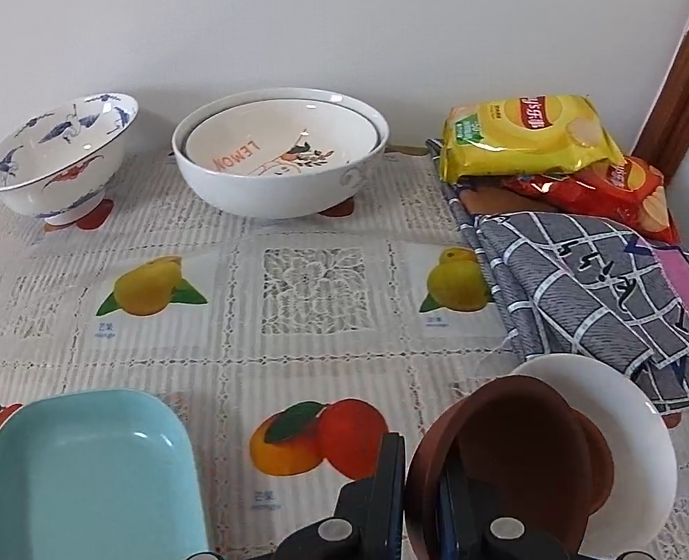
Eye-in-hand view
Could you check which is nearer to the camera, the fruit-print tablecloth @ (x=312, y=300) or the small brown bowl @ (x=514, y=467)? small brown bowl
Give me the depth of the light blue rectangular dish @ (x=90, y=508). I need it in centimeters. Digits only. 18.9
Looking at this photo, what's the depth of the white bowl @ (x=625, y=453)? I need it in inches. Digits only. 7.9
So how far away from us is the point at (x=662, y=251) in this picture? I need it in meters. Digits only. 0.339
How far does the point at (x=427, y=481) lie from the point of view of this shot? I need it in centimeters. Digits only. 9.1
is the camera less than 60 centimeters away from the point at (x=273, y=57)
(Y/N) Y.
